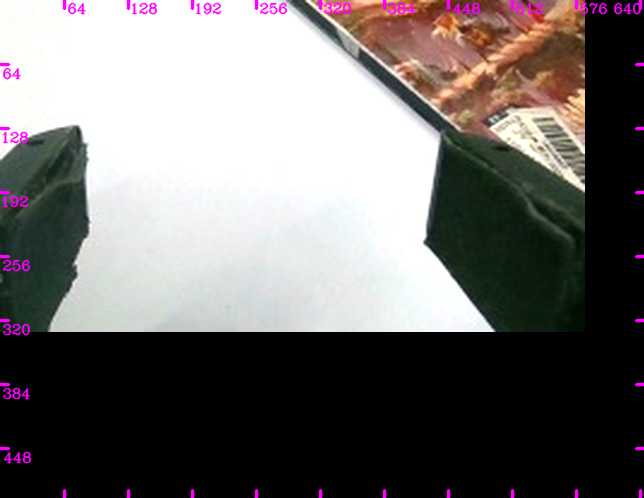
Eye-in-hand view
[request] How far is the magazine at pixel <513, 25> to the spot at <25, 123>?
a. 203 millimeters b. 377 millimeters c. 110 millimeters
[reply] a
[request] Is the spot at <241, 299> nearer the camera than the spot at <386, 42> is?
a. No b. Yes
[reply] b
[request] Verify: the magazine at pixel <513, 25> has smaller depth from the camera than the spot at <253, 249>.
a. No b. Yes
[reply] a
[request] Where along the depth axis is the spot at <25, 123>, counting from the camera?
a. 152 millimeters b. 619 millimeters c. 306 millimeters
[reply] a
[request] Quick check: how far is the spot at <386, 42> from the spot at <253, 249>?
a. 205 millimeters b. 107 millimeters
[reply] b
